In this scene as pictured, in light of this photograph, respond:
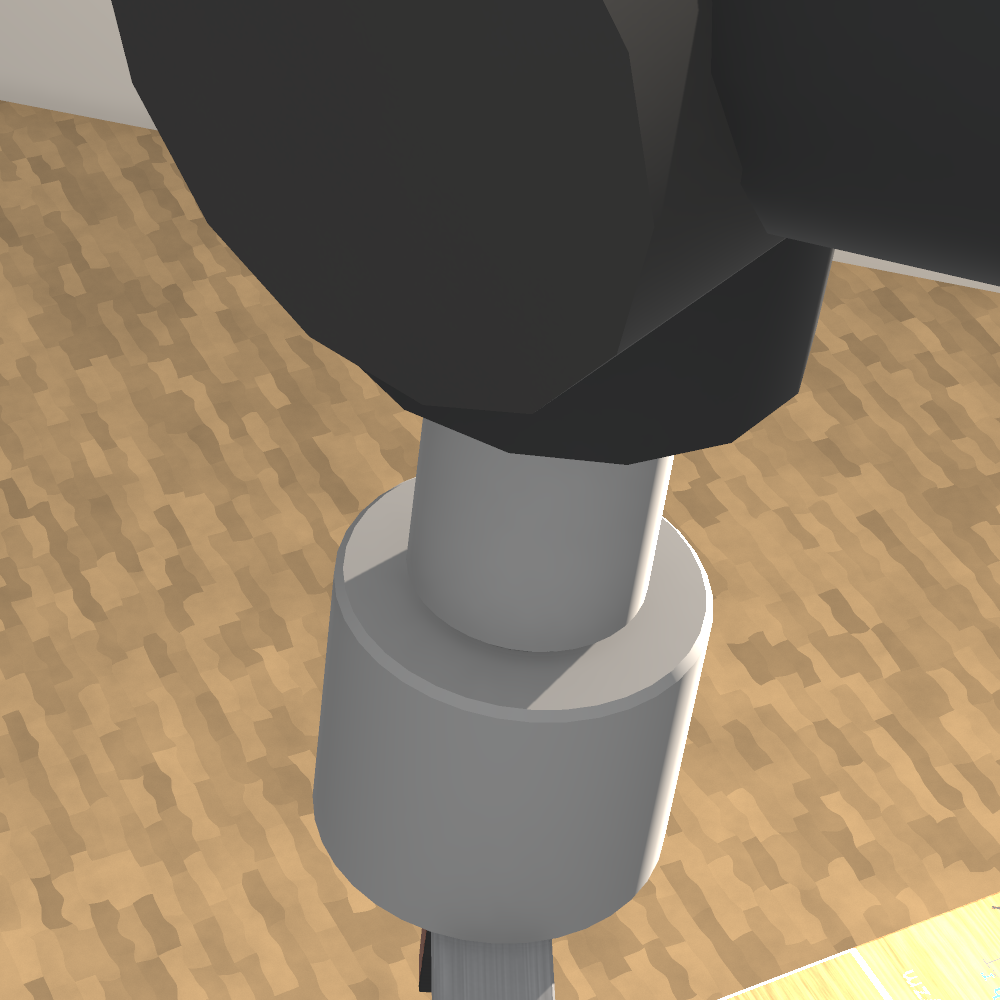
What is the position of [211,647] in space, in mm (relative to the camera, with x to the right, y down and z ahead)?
(-253, 129, 2370)

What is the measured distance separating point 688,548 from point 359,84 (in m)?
0.151

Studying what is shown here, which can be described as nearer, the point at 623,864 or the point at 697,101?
the point at 697,101

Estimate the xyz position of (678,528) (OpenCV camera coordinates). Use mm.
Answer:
(164, 26, 2486)

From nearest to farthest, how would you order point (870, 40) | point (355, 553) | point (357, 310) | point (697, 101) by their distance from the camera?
point (870, 40)
point (697, 101)
point (357, 310)
point (355, 553)

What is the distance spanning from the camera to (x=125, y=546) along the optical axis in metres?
2.471

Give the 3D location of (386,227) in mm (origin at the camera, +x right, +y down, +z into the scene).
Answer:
(-16, -37, 371)

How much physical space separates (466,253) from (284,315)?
7.831 feet

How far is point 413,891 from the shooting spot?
48.3cm

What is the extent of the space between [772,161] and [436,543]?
13.4cm

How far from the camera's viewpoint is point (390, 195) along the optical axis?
0.367 m

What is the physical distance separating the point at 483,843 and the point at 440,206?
0.148 metres

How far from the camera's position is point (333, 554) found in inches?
96.90

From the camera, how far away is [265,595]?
2.420 metres

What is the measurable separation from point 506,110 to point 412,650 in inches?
5.50

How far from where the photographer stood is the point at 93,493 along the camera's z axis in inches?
99.49

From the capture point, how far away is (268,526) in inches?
98.06

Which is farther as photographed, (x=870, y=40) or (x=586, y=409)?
(x=586, y=409)

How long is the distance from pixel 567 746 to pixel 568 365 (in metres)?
0.114

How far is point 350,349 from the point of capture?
392 millimetres

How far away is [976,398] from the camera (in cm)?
262.8

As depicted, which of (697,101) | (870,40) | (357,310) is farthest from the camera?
(357,310)

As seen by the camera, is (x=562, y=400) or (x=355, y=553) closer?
(x=562, y=400)
